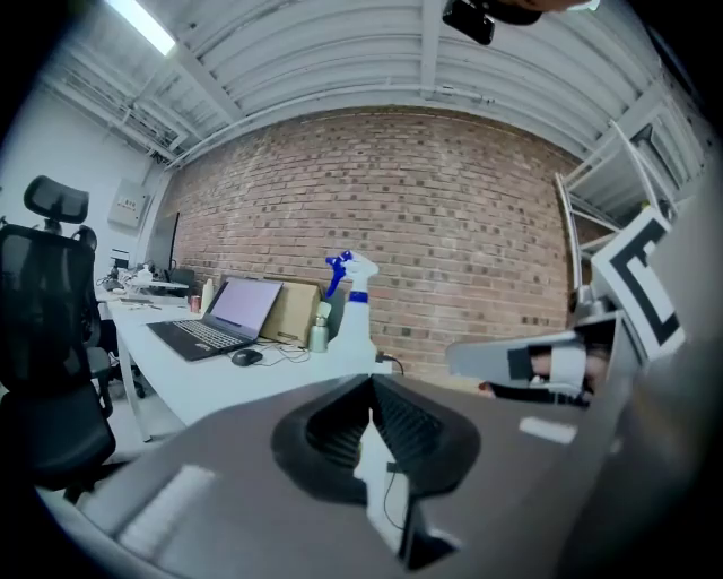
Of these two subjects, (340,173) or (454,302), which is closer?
(454,302)

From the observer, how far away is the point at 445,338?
754mm

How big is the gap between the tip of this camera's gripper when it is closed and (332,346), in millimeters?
155

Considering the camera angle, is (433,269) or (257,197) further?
(257,197)

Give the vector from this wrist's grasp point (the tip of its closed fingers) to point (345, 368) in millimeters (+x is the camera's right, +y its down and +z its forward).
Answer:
(-35, 62, 126)

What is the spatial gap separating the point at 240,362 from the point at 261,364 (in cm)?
6.0

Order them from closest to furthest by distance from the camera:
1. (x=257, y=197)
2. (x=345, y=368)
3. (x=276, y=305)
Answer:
(x=345, y=368) → (x=276, y=305) → (x=257, y=197)

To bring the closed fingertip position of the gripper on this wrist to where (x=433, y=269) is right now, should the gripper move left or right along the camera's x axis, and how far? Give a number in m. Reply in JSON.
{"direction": "right", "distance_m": 0.332}

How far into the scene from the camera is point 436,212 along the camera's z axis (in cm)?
81.6

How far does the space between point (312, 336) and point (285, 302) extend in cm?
18.2

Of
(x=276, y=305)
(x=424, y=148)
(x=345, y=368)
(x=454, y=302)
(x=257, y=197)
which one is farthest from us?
(x=257, y=197)

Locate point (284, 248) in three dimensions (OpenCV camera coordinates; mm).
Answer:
(-466, -240, 934)

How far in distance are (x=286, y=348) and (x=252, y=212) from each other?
1.01 meters

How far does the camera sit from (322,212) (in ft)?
3.00

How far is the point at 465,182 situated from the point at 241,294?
129.6 centimetres

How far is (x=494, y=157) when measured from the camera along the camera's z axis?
0.79 m

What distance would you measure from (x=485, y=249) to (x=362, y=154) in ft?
3.02

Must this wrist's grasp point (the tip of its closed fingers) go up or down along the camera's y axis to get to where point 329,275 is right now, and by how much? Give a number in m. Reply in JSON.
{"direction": "up", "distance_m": 0.125}

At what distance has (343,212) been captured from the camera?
894mm

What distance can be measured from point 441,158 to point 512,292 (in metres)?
0.87

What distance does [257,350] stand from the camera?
489mm

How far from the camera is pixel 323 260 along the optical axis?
0.89 m

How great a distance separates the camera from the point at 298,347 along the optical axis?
0.59 m

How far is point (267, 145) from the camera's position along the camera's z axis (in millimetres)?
1078

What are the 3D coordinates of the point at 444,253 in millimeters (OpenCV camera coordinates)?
(402, -175, 793)

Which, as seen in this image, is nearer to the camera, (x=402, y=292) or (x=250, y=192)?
(x=402, y=292)

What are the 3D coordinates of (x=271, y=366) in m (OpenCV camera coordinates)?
(-0.250, 0.212, 0.408)
